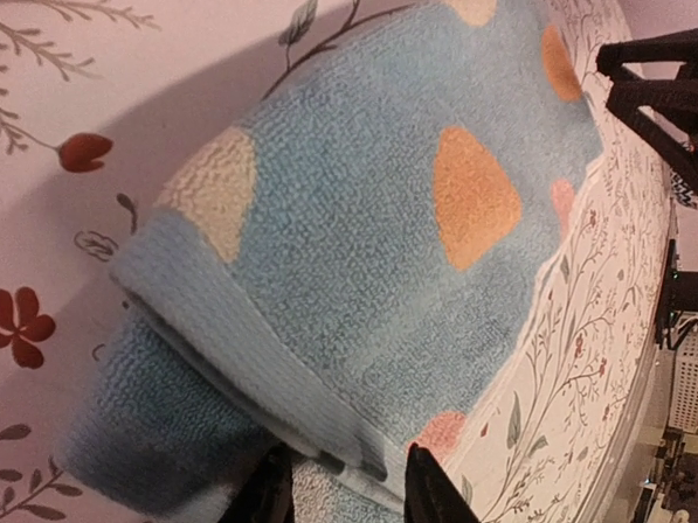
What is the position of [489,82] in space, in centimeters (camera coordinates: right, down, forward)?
(5.2, -6.7, 13.2)

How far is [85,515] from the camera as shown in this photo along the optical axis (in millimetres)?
67

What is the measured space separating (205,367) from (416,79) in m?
0.090

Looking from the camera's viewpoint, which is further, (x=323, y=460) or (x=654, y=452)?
(x=654, y=452)

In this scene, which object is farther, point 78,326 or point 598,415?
point 598,415

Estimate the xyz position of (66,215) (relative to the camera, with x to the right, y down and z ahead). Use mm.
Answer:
(-59, -10, 68)

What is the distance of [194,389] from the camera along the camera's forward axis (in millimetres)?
71

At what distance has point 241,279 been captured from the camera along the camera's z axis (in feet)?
0.225

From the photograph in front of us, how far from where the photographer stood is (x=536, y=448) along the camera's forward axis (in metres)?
0.196

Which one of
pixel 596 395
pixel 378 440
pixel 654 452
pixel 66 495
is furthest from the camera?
pixel 654 452

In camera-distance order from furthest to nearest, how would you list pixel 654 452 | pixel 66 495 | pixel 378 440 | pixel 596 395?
pixel 654 452 → pixel 596 395 → pixel 378 440 → pixel 66 495

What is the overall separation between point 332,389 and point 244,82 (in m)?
0.078

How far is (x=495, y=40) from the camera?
0.441 feet

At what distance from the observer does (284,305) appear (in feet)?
0.250

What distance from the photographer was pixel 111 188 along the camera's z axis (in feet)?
0.243

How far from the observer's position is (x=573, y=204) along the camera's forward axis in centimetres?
17.9

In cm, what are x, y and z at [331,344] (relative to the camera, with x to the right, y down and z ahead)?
(-0.4, 1.8, 8.5)

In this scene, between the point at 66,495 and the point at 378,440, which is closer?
the point at 66,495

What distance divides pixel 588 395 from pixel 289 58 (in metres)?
0.290

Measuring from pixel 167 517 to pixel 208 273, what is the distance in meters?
0.060

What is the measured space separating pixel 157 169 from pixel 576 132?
201 mm

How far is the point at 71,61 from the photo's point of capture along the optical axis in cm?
6.6

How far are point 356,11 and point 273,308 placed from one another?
10.1cm
